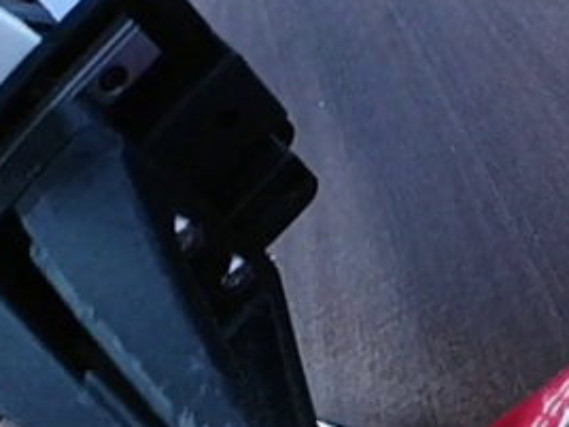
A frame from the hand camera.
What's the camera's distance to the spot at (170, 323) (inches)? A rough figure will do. ~4 inches
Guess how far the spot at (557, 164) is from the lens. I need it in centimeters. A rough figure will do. ~21 centimeters
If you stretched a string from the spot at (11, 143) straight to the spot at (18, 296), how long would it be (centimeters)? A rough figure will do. ~3 centimeters
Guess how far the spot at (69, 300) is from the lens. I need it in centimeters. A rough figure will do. ~11 centimeters
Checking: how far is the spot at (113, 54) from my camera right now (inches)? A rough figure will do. ~5 inches
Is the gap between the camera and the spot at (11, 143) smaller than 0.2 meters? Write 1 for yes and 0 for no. 1
